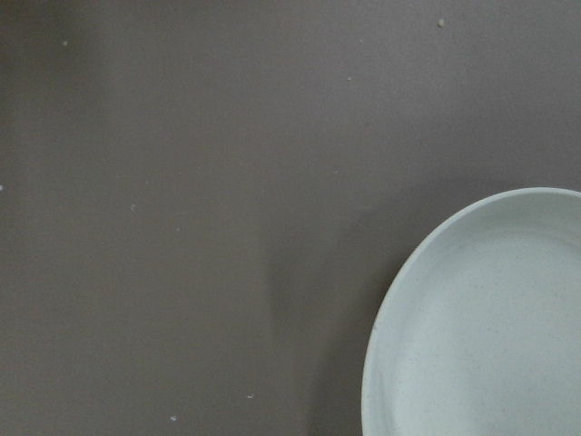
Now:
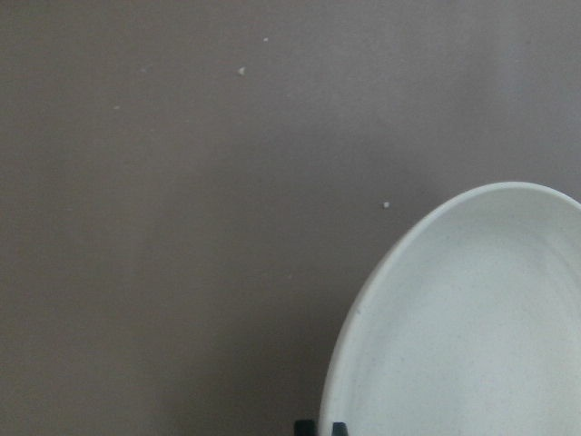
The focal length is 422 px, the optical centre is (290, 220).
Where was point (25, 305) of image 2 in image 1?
[332, 256]
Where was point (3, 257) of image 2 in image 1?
[306, 219]
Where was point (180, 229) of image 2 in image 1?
[433, 173]
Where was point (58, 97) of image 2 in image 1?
[314, 78]
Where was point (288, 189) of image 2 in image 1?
[516, 120]
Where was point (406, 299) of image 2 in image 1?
out of view
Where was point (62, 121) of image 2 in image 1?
[321, 98]
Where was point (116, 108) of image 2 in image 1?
[359, 77]
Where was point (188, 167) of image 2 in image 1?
[427, 117]
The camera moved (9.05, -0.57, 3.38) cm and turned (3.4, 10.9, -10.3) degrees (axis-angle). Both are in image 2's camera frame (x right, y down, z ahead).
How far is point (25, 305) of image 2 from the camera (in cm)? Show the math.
Same point in image 1: (332, 256)
Lens distortion: small
With the camera's turn undone = (332, 256) rotated by (-3.4, -10.9, 10.3) degrees = (242, 281)
Shift in x = 242 - 25 = 217 px
Pixels from centre = 242 - 290 = -48 px
Depth = (focal length * move right - pixels from centre * move ahead) / shift = (422 * 9.05 - (-48) * 3.38) / 217 = (3819.1 - (-162.24)) / 217 = 3981.34 / 217 = 18.3 cm
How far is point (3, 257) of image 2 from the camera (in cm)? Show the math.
Same point in image 1: (306, 219)
Lens distortion: small
With the camera's turn undone = (306, 219) rotated by (-3.4, -10.9, 10.3) degrees = (223, 240)
Shift in x = 223 - 3 = 220 px
Pixels from centre = 223 - 290 = -67 px
Depth = (focal length * move right - pixels from centre * move ahead) / shift = (422 * 9.05 - (-67) * 3.38) / 220 = (3819.1 - (-226.46)) / 220 = 4045.56 / 220 = 18.4 cm
